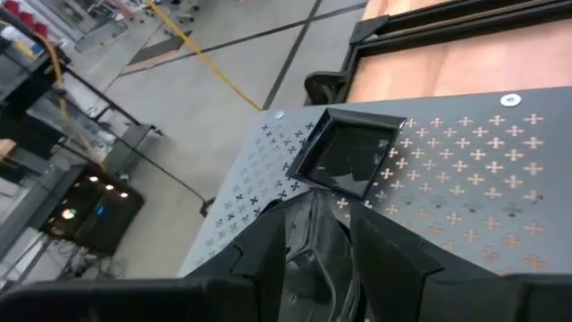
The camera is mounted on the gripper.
* **finger-to-grey perforated stand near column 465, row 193 gap (centimeters):** 9.6
* **finger-to-square plate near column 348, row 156 gap (centimeters):** 9.9
